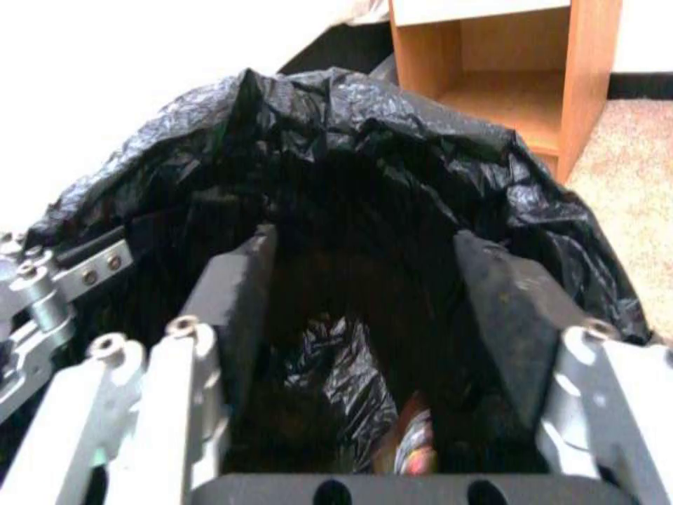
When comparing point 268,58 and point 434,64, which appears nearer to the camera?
point 268,58

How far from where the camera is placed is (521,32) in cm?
90.6

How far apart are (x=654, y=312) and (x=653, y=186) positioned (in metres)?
0.251

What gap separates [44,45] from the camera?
427mm

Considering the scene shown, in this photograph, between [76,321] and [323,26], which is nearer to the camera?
[76,321]

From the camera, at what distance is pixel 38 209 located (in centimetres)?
44.8

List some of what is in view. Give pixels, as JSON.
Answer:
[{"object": "reddish packet", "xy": [413, 441]}]

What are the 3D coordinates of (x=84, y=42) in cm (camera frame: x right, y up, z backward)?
(-33.7, 21.1, -45.0)

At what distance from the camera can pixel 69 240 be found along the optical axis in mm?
153

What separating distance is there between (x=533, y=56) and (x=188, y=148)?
1048 mm

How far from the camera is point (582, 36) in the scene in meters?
0.607

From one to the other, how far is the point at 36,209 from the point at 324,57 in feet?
1.953

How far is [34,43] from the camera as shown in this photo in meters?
0.421

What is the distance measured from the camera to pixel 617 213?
62.7cm

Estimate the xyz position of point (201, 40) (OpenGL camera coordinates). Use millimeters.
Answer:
(-218, 257, -544)

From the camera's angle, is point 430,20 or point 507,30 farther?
point 507,30

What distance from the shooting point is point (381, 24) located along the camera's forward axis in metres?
0.919

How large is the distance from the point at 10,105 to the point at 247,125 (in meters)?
0.456
